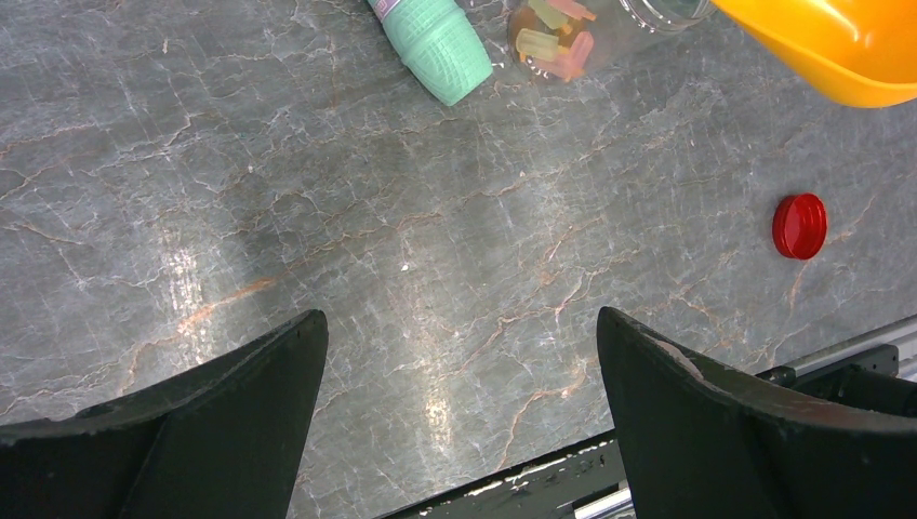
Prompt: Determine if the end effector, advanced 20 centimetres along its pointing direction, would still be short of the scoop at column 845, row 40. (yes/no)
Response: No.

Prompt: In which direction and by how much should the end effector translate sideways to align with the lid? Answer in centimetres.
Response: Right: 32.5 centimetres.

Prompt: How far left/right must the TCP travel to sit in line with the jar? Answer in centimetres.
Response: Right: 6.9 centimetres.

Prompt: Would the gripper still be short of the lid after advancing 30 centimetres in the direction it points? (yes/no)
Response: No.

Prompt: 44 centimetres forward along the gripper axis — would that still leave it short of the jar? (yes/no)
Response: No.

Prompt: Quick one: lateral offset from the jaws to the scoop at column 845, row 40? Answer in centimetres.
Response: Right: 18.2 centimetres.

